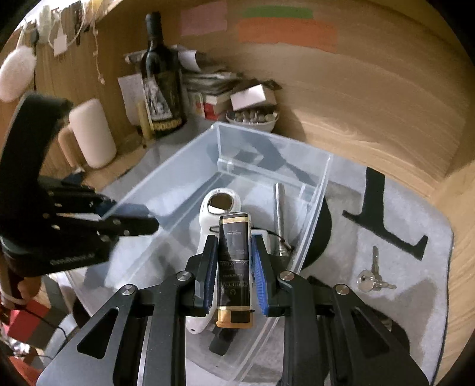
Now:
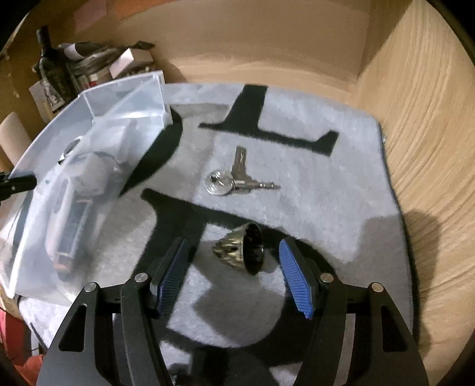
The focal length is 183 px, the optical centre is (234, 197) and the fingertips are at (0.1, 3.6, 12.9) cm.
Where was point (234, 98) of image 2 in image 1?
[364, 186]
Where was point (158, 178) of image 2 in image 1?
[318, 266]
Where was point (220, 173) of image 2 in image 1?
[367, 274]
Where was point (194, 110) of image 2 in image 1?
[334, 190]
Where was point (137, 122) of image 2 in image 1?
[284, 188]
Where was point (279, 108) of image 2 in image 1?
[394, 205]
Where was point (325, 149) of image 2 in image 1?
[419, 254]
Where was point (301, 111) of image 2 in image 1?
[408, 213]
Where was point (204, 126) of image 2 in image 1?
[347, 216]
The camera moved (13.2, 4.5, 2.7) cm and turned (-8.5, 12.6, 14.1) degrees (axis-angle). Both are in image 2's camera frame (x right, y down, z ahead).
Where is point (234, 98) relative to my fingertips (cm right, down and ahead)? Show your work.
Same point in image 1: (364, 186)
Lens distortion: too large to triangulate
Depth ≈ 23.8 cm
Right of the camera ≈ 0.1 cm
Down from the camera ≈ -14.3 cm
Offset = (right, down, depth) − fingertips = (0.1, -14.3, 23.8) − (0.1, 3.6, 12.9) = (0.0, -17.9, 10.9) cm
Would the fingertips close on that exact spot? no
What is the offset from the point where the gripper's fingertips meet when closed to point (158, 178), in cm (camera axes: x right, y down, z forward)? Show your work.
Same point in image 1: (318, 266)
Lens distortion: too large to triangulate
Depth ≈ 16.1 cm
Right of the camera ≈ -7.1 cm
Down from the camera ≈ -1.7 cm
Offset = (right, down, depth) − fingertips = (-7.1, -1.7, 16.1) − (0.1, 3.6, 12.9) = (-7.2, -5.3, 3.2) cm
Would the fingertips close on that exact spot? no
